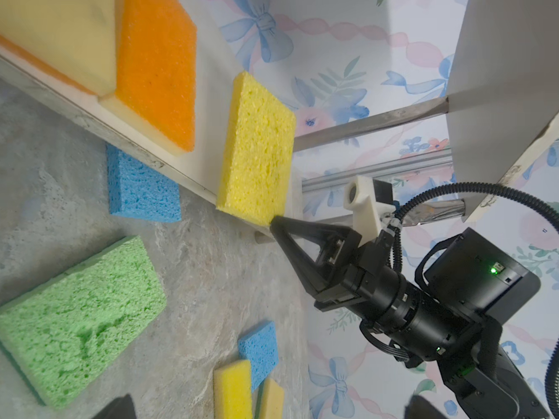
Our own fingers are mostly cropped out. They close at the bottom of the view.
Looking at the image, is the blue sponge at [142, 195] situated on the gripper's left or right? For alignment with the blue sponge at [142, 195], the direction of travel is left.
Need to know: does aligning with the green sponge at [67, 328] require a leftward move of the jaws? yes
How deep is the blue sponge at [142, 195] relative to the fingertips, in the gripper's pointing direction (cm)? The approach-axis offset between the TCP and the blue sponge at [142, 195] is 20.0 cm.
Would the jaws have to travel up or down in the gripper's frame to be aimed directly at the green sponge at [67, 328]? To aim directly at the green sponge at [67, 328], the end effector must shift, in its own frame, down.
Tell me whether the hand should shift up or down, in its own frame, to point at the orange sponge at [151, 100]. For pointing at the orange sponge at [151, 100], the required vertical shift in the tool frame is up.
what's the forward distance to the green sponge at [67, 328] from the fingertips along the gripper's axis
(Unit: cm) The axial distance from the jaws to the green sponge at [67, 328] is 8.9 cm.
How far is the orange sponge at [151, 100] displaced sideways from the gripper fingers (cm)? The sideways correction needed to align the end effector with the orange sponge at [151, 100] is 7.8 cm to the left.
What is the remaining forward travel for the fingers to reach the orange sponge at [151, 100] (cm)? Along the tool axis, the orange sponge at [151, 100] sits beyond the tool tip by 15.5 cm.
